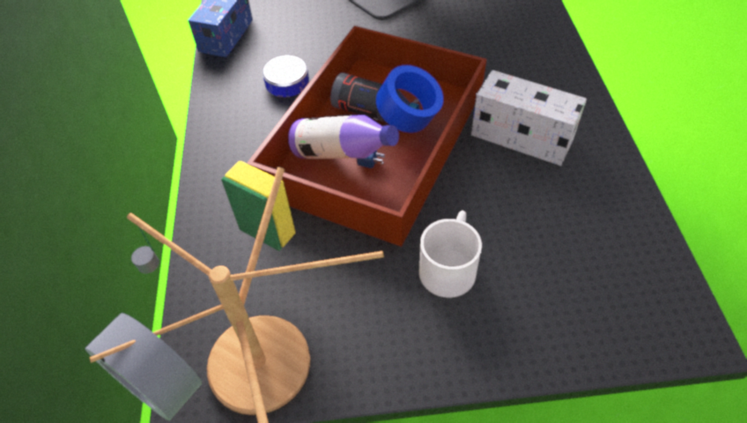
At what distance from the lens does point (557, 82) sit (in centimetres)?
112.7

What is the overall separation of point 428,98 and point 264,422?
2.060 feet

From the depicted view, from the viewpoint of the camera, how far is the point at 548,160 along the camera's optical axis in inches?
39.61

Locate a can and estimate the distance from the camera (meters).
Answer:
(285, 76), 1.110 meters

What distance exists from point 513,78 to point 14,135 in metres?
0.829

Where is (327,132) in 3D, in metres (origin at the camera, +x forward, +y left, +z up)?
(0.932, 0.072, 0.122)

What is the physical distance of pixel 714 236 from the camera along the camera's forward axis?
5.457 ft

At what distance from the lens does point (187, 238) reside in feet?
3.070

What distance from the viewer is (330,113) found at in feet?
3.583

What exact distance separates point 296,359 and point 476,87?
565 millimetres

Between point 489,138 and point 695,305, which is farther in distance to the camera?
point 489,138

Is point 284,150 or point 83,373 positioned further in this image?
point 83,373

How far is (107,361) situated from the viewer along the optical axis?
1.926 ft

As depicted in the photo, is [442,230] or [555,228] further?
[555,228]

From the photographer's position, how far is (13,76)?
1006 millimetres

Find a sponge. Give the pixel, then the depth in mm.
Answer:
(253, 204), 752 mm

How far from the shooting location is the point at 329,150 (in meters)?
0.940

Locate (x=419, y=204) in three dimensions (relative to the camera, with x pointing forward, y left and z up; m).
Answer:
(0.936, -0.072, 0.010)

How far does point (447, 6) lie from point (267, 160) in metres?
0.579
